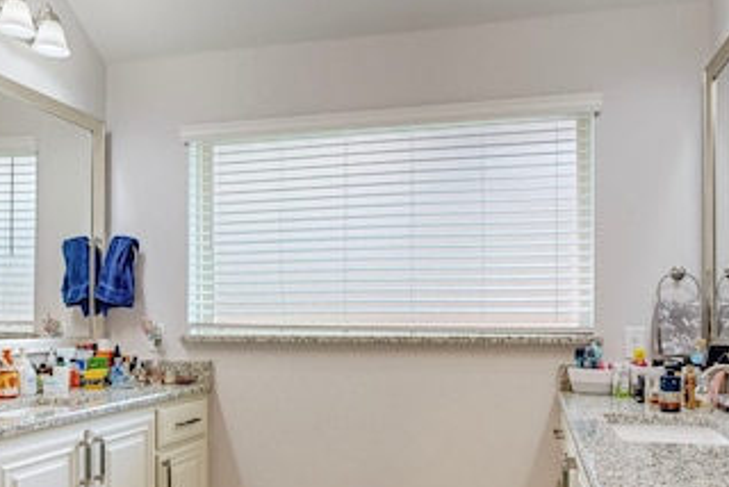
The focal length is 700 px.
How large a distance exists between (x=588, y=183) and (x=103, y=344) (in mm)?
2145

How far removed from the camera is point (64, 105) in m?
2.97

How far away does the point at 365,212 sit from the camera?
3.06 meters

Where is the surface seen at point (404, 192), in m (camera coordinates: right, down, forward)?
(0.16, -0.21, 3.03)

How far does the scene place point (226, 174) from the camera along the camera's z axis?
3.21 meters

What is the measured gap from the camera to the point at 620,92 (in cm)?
287

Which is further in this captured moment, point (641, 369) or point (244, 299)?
point (244, 299)

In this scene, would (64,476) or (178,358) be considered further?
(178,358)

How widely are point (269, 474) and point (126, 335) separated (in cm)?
93

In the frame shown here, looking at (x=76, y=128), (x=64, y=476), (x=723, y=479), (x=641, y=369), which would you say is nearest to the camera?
(x=723, y=479)

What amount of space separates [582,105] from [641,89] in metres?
0.22

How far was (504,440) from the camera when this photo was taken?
9.18 ft

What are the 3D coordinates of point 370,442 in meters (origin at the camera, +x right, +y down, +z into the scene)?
(0.02, 0.84, 2.91)

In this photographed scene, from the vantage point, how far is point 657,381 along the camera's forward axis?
8.00 feet

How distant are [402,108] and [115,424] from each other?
5.60 feet

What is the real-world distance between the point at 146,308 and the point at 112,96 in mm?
1010

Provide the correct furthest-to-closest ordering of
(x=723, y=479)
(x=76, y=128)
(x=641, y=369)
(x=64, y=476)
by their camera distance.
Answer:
(x=76, y=128) → (x=641, y=369) → (x=64, y=476) → (x=723, y=479)

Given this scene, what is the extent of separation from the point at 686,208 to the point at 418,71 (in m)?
1.18

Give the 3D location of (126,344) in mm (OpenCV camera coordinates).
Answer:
(-1110, 475, 3170)

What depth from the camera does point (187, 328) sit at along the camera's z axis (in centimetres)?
313

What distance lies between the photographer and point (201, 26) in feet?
10.1

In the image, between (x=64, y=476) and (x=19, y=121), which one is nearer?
(x=64, y=476)

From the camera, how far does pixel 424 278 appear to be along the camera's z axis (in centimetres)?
297
